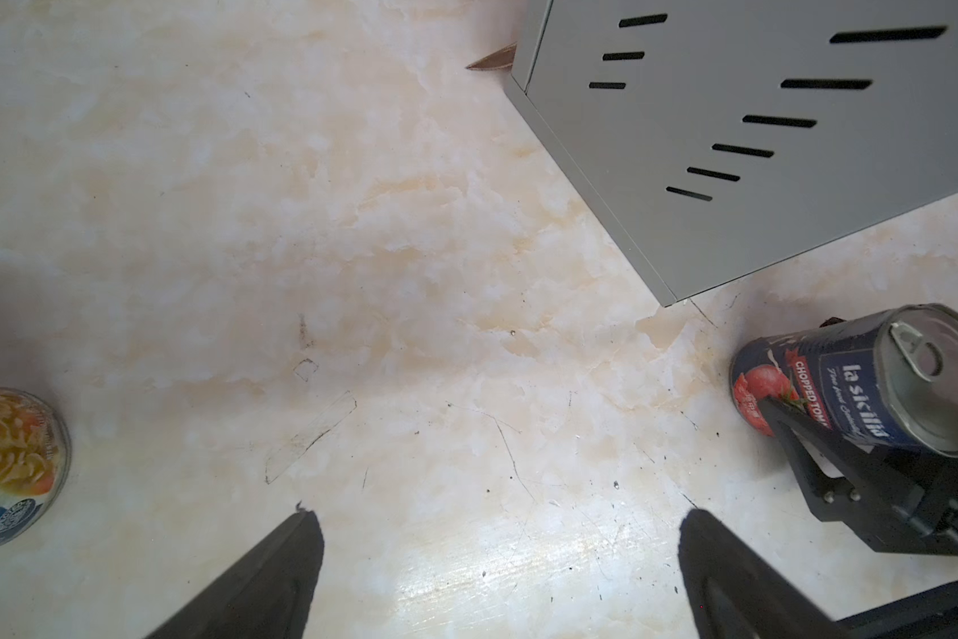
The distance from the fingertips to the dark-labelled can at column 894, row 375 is 22.7 cm.
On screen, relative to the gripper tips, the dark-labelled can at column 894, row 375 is higher.
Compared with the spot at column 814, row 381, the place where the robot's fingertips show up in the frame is lower.
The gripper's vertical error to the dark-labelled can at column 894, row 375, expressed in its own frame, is 2.4 cm down.
